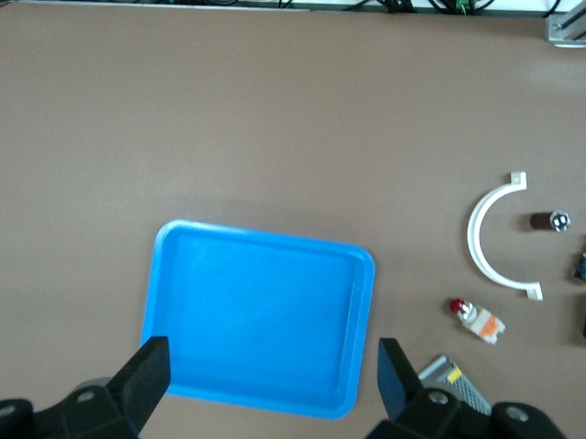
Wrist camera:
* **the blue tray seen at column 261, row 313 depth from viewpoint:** 559 millimeters
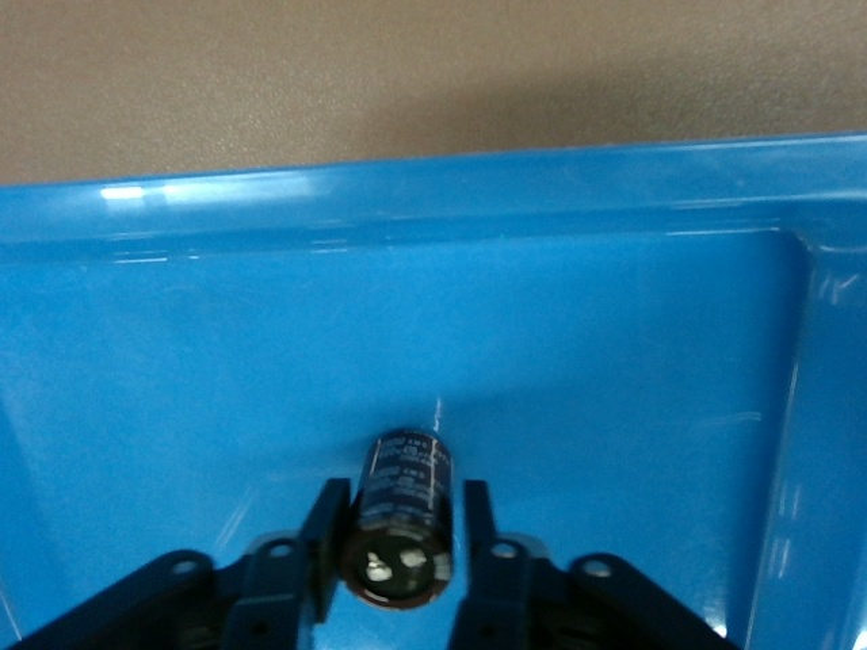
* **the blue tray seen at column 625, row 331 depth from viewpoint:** 158 millimeters
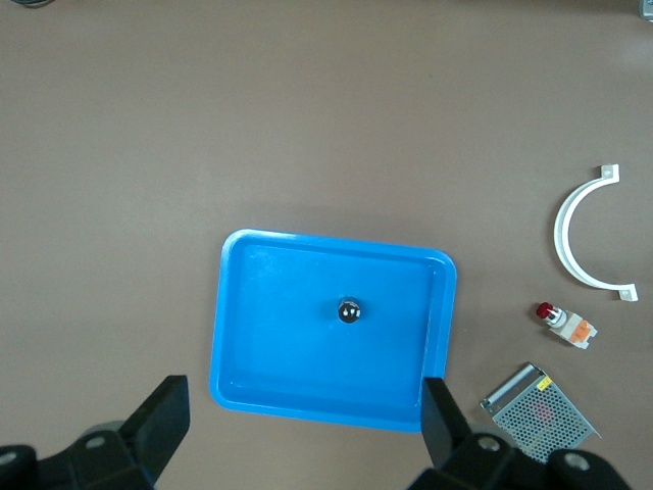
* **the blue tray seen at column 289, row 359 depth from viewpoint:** 592 millimeters
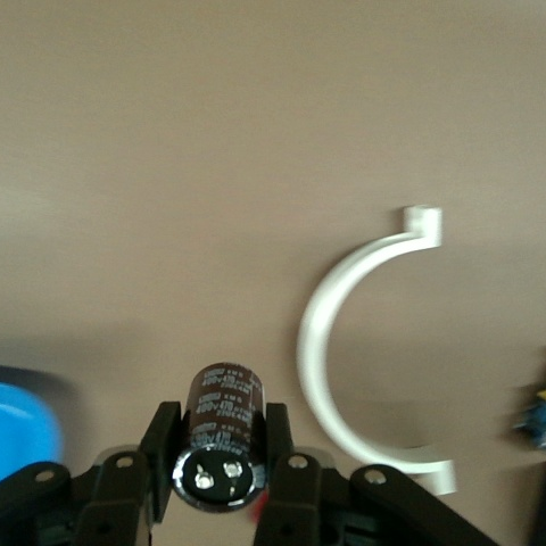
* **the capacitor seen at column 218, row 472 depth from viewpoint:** 132 millimeters
